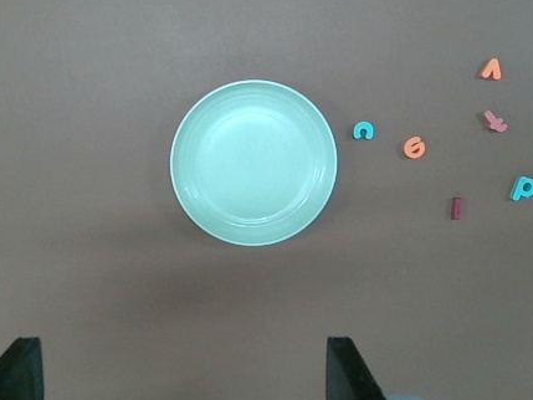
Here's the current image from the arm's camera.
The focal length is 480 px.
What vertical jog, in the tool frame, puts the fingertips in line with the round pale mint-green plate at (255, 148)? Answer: 0.046 metres up
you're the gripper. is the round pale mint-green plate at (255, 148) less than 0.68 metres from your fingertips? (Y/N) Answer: Y
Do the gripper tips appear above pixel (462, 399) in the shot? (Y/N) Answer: Y
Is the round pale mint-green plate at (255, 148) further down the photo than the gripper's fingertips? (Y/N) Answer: N
